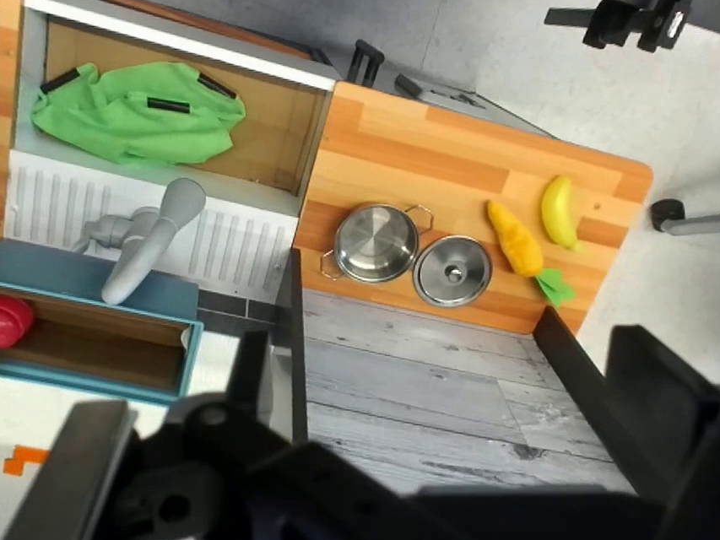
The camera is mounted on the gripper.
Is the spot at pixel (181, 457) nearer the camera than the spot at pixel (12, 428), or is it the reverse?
the spot at pixel (181, 457)
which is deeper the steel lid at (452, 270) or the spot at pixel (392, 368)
the steel lid at (452, 270)
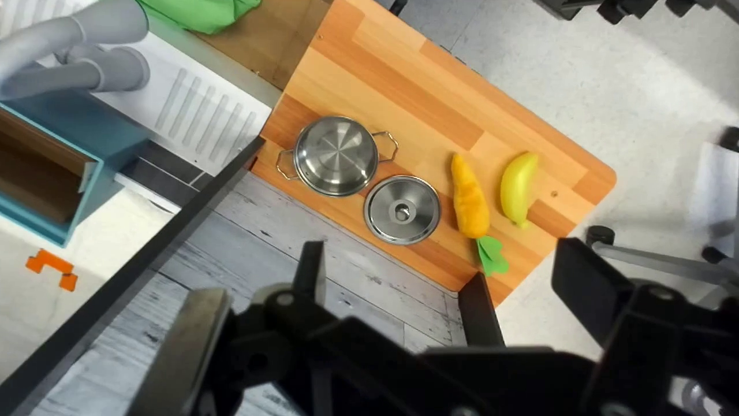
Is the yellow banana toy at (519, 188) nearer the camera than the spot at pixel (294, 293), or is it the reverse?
the spot at pixel (294, 293)
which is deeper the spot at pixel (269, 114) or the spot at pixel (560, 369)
the spot at pixel (269, 114)
